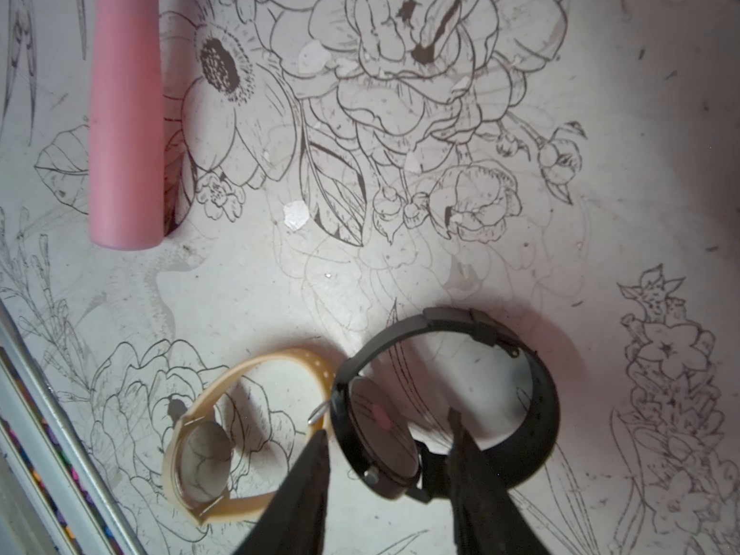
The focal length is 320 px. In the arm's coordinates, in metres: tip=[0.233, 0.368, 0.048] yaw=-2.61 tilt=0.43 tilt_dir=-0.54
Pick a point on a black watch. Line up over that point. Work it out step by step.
Black watch: at (389, 458)
Where the gripper would land: (411, 388)
Error right in the image ≈ -0.002 m
Error up in the image ≈ -0.008 m
Image right, in the arm's axes = (cos(yaw), sin(yaw)) = (cos(-2.61), sin(-2.61)) = (-0.862, -0.507)
Image up, in the arm's axes = (-sin(yaw), cos(yaw)) = (0.507, -0.862)
Move = error right · image right + error up · image up = -0.002 · (-0.862, -0.507) + (-0.008) · (0.507, -0.862) = (-0.002, 0.008) m
Goal = tip + move = (0.233, 0.368) + (-0.002, 0.008) = (0.231, 0.376) m
Distance to move = √((-0.002)² + 0.008²) = 0.008 m
Already lined up (within 0.02 m)? 0.008 < 0.02, so yes
